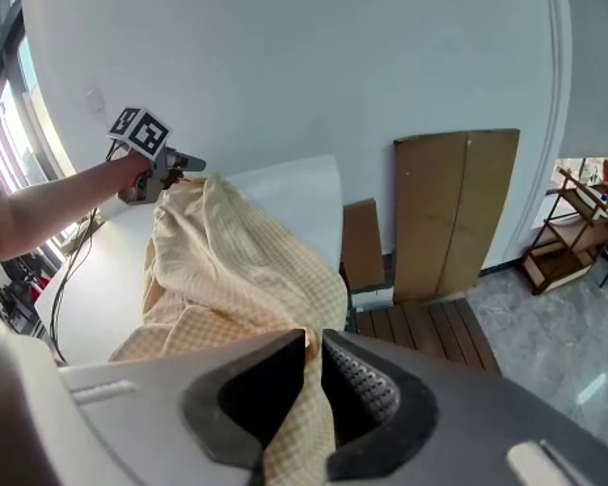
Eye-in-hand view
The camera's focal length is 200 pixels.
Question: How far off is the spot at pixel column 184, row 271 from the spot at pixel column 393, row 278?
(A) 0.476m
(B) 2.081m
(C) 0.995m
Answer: (C)

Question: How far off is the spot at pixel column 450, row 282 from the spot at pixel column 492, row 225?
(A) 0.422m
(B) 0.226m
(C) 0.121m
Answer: (A)

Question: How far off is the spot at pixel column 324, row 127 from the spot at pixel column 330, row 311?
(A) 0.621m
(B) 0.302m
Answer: (A)

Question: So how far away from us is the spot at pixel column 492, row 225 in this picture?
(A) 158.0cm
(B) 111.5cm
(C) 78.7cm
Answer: (C)

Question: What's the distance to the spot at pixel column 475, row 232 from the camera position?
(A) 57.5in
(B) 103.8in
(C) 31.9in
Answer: (C)

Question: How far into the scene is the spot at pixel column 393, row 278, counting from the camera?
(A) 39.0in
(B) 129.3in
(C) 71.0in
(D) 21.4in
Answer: (A)

